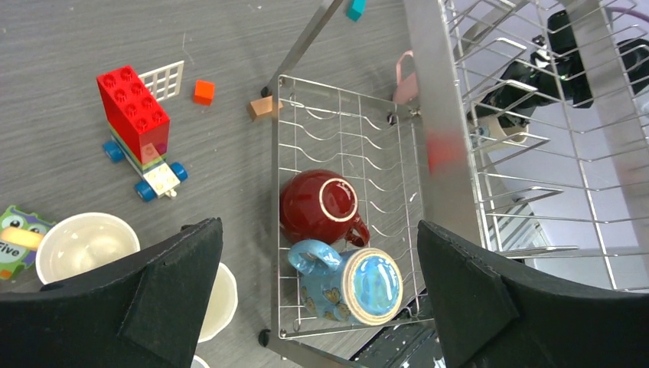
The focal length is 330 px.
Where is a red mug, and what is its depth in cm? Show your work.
Pixel: (318, 199)
Edges: (279, 205), (358, 208)
Apparent size = sqrt((358 - 279)^2 + (208 - 205)^2) = 79 px
True size ≈ 10.4 cm
Depth = focal length * true size / apparent size = 330 * 10.4 / 79 = 43.4 cm
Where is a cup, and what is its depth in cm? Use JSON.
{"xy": [91, 239], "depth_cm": 31.2}
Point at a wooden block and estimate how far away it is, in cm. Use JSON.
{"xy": [260, 107], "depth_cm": 52.1}
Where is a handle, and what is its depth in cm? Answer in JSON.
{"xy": [314, 258], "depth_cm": 40.7}
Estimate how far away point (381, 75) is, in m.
0.698
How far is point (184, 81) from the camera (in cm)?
50.0
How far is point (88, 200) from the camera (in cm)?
40.3
